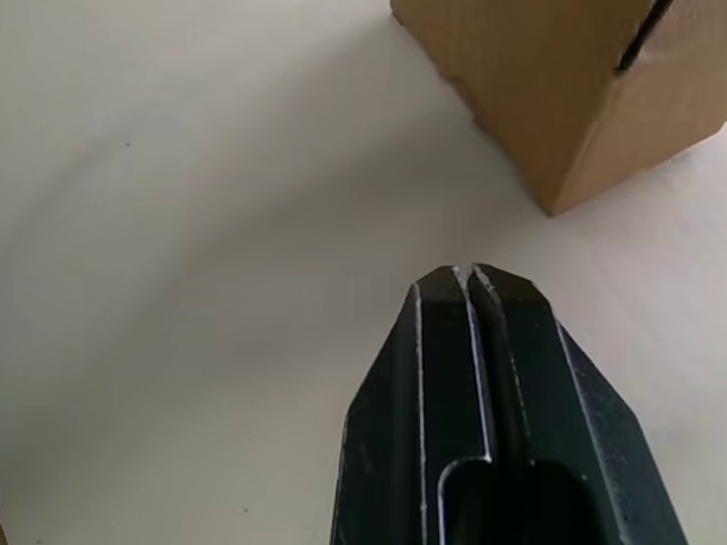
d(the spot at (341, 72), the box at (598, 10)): 3.9 inches
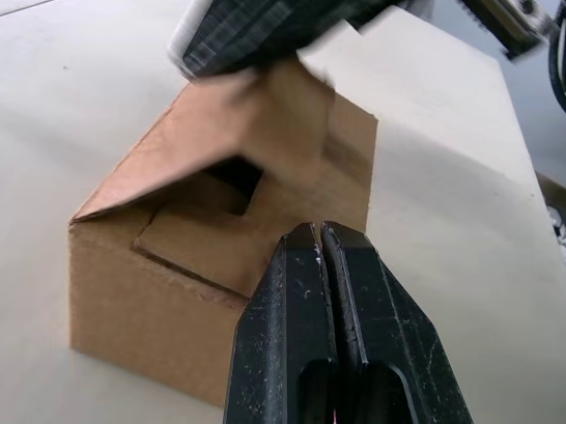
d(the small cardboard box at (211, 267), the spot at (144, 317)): 1.0 inches
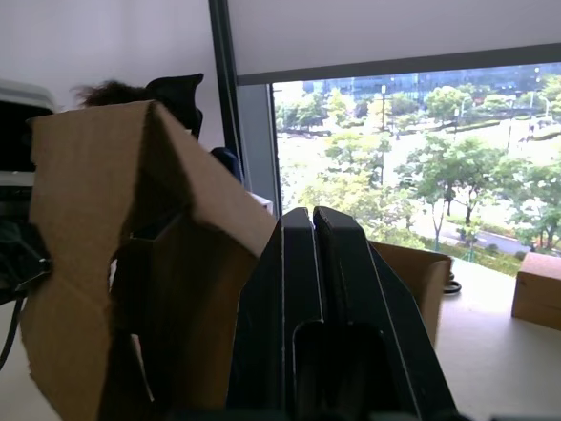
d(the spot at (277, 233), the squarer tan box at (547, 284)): 19.9 inches
